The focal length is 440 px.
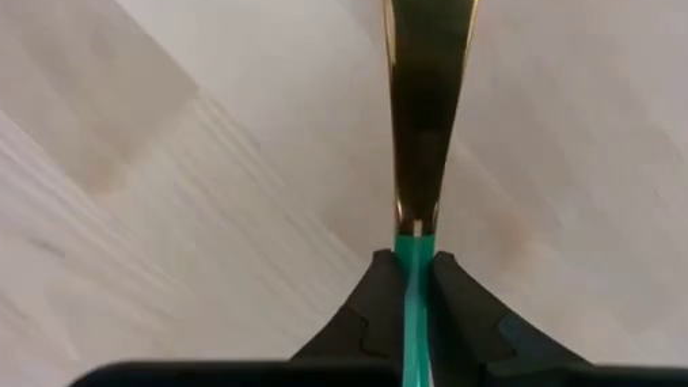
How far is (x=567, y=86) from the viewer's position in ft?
0.413

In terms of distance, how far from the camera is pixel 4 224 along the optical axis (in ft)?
0.474

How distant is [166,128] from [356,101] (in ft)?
0.191

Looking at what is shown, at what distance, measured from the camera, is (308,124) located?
0.133 metres

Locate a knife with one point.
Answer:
(426,83)

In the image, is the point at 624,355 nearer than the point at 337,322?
No

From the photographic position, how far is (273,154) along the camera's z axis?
135 millimetres

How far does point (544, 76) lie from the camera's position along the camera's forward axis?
0.414 ft

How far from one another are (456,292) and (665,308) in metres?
0.100

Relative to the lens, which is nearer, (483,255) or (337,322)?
(337,322)

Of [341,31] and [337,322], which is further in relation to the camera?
[341,31]

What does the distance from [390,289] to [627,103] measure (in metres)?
0.099

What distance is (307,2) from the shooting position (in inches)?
5.03

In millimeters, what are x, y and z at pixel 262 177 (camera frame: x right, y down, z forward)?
(-25, -5, 136)

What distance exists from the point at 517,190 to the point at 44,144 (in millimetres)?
146

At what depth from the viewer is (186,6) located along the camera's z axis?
5.13 inches

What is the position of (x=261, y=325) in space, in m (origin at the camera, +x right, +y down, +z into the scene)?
(-0.027, 0.043, 0.144)

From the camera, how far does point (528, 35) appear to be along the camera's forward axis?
12.5cm
